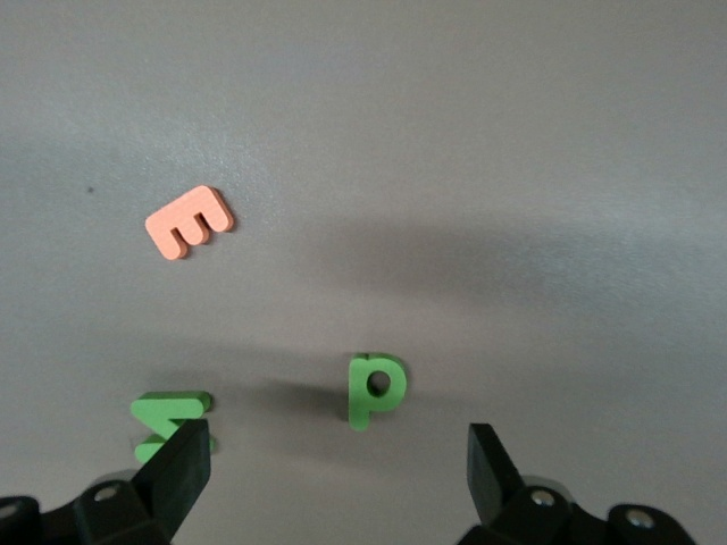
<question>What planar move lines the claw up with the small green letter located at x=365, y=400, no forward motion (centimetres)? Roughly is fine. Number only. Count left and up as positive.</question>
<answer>(-1, 1)</answer>
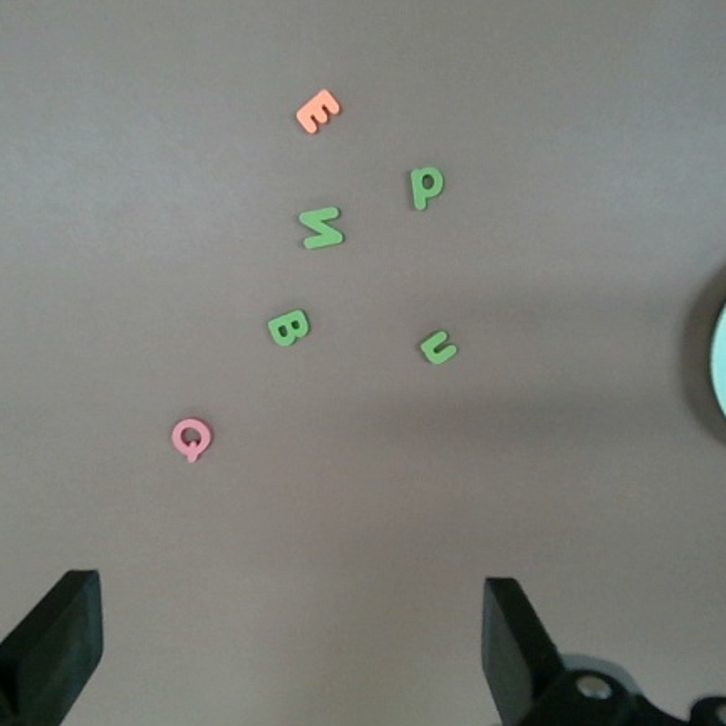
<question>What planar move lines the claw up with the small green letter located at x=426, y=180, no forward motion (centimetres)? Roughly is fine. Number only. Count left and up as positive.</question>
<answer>(-9, 18)</answer>
